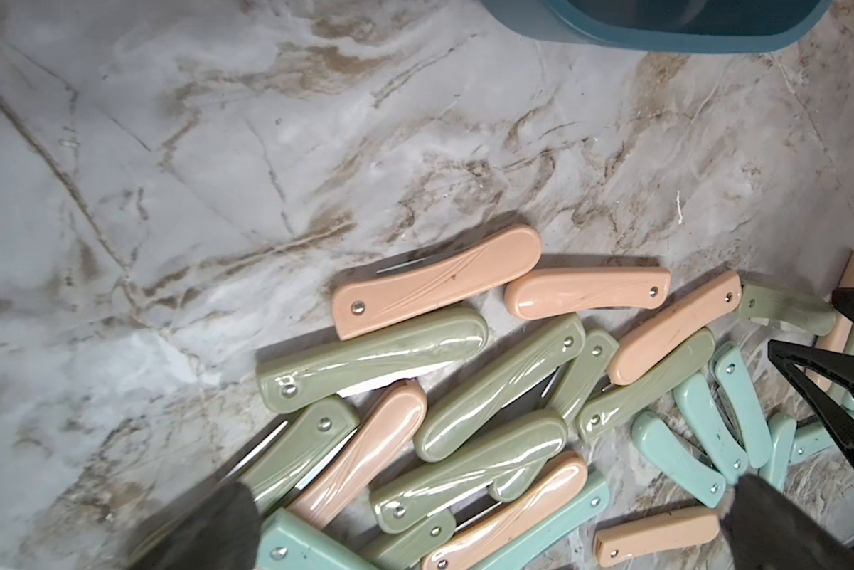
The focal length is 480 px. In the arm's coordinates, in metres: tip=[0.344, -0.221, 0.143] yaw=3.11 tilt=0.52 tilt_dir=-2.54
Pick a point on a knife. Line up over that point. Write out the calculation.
Knife: at (370, 304)
Spot straight below the gripper: (374, 313)
Offset right in the picture: about -0.001 m
Offset up in the picture: about 0.003 m
Picture right, in the arm's axes = (cos(yaw), sin(yaw)) = (cos(3.11), sin(3.11)) = (-1.000, 0.032)
Picture up, in the arm's axes = (-sin(yaw), cos(yaw)) = (-0.032, -1.000)
Move = offset right * picture right + offset up * picture up = -0.001 * (-1.000, 0.032) + 0.003 * (-0.032, -1.000) = (0.001, -0.003) m
Target = tip + move = (0.344, -0.221) + (0.001, -0.003) = (0.345, -0.224) m
Distance to move = sqrt(0.001^2 + (-0.003)^2) = 0.003 m
Lined up already (within 0.02 m)? 0.003 < 0.02, so yes
